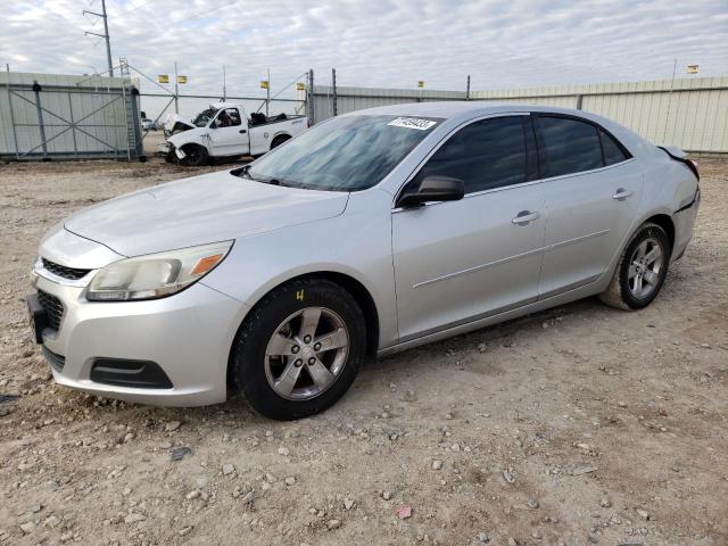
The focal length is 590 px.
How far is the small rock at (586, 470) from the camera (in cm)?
262.5
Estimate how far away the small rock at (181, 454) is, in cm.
272.1
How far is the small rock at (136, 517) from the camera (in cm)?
229.7
